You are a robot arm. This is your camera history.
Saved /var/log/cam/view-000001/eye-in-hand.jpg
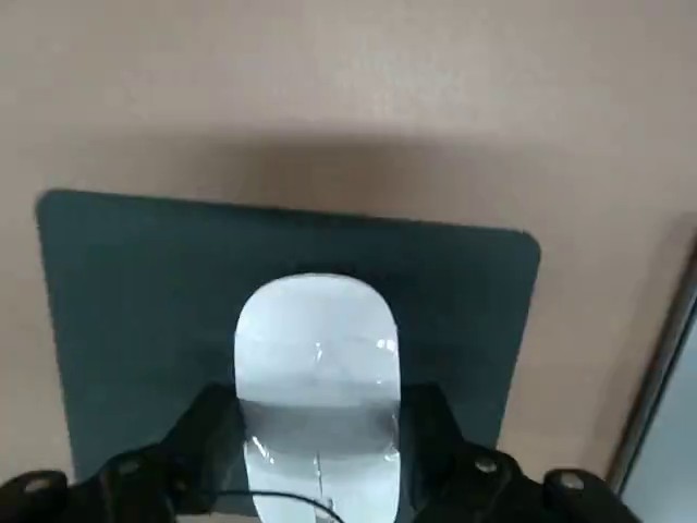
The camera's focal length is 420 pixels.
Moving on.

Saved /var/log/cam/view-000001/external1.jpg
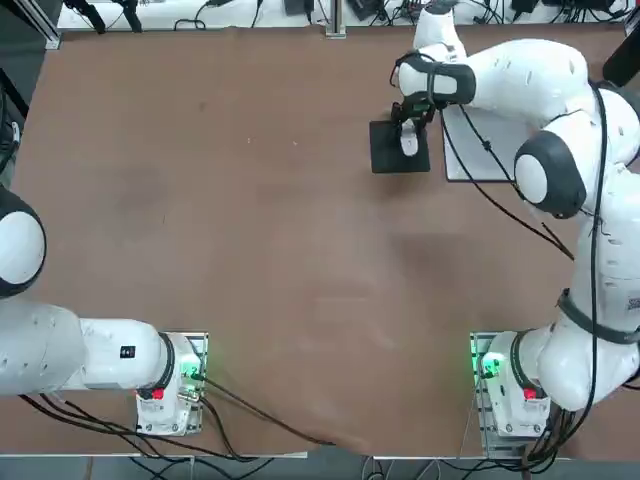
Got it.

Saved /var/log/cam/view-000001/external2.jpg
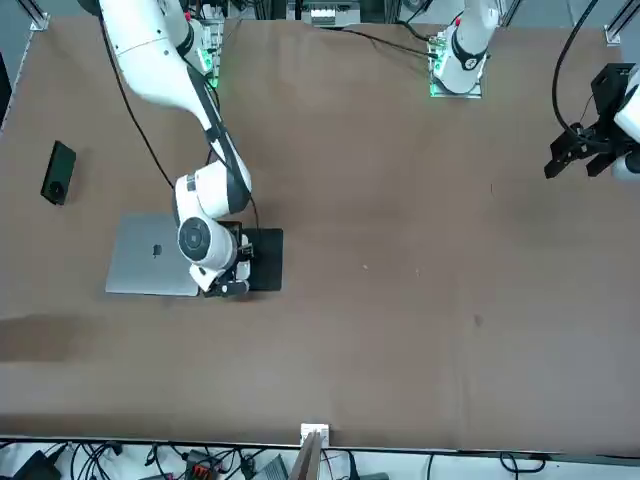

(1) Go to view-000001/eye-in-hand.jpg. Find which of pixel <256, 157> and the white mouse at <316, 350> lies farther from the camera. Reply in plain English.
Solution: Of pixel <256, 157> and the white mouse at <316, 350>, the one with the larger depth is pixel <256, 157>.
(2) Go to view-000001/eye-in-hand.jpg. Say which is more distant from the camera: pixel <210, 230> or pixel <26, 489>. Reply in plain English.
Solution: Comparing pixel <210, 230> with pixel <26, 489>, the object at greater depth is pixel <210, 230>.
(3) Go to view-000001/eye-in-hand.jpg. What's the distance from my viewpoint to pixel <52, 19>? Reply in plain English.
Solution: Pixel <52, 19> has a depth from the camera of 15.1 centimetres.
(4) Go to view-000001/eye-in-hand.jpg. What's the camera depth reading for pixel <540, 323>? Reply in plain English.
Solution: Pixel <540, 323> sits 17.8 centimetres from the camera.
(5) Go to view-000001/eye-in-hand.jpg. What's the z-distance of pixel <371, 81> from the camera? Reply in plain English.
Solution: The range from the camera to pixel <371, 81> is 15.3 centimetres.
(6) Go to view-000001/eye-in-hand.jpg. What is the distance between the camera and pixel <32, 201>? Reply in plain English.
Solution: Pixel <32, 201> has a depth from the camera of 17.1 centimetres.
